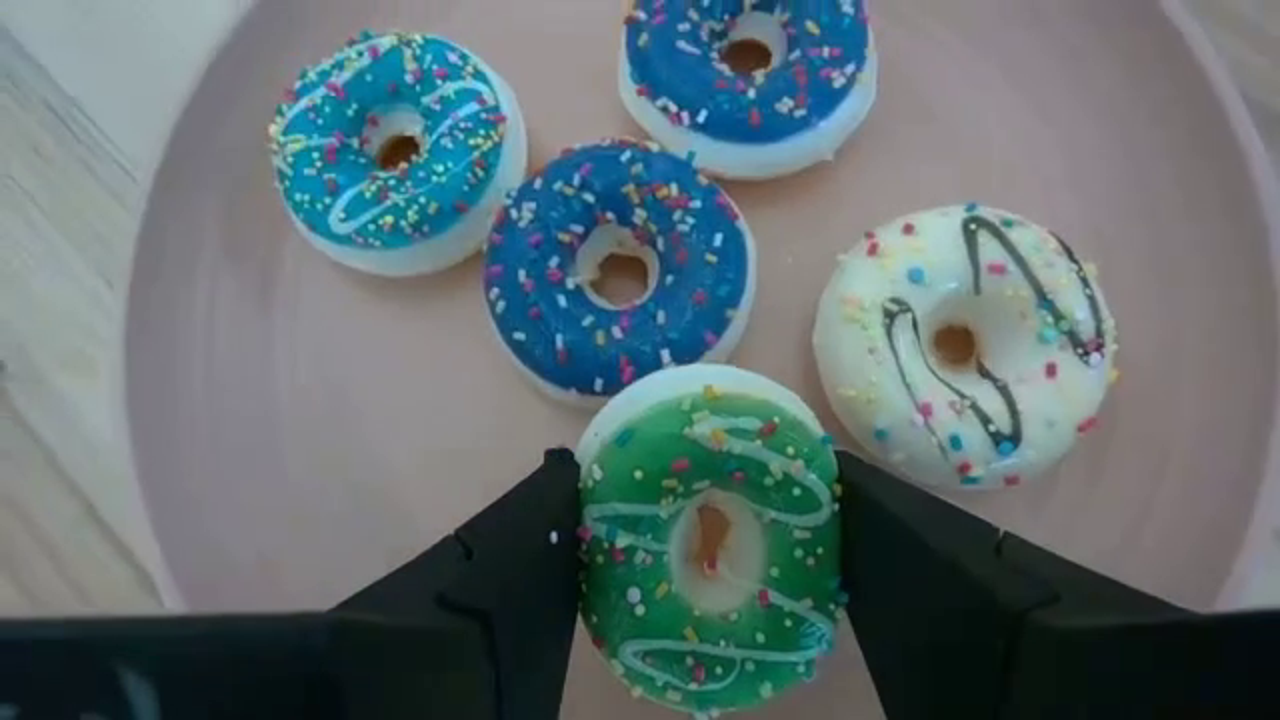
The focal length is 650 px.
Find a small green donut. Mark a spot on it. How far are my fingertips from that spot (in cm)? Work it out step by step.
Where the fingertips would meet: at (703, 473), depth ~ 10.9 cm
Small green donut: at (713, 597), depth ~ 9.0 cm
Ahead = object depth - fingertip depth = 9.0 - 10.9 = -1.9 cm
Right of the fingertips ~ -0.1 cm
Down from the fingertips ~ 1.4 cm
Straight-line distance = sqrt(ahead**2 + right**2 + down**2) = sqrt((-1.9)**2 + (-0.1)**2 + 1.4**2) = 2.4 cm
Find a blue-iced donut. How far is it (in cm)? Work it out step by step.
Pixel: (397, 129)
Edges: (331, 257), (457, 46)
Apparent span = sqrt((457 - 331)**2 + (257 - 46)**2) = 246 px
Physical span ~ 4.5 cm
Depth = focal length * physical span / apparent span = 650 * 4.5 / 246 = 11.9 cm
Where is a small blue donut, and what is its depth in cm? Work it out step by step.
Pixel: (621, 199)
Edges: (490, 308), (742, 221)
Apparent span = sqrt((742 - 490)**2 + (308 - 221)**2) = 267 px
Physical span ~ 4.4 cm
Depth = focal length * physical span / apparent span = 650 * 4.4 / 267 = 10.7 cm
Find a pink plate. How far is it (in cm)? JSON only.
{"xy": [341, 419], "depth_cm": 12.0}
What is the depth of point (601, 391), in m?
0.105
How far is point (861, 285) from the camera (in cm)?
10.5
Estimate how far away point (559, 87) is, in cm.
12.9
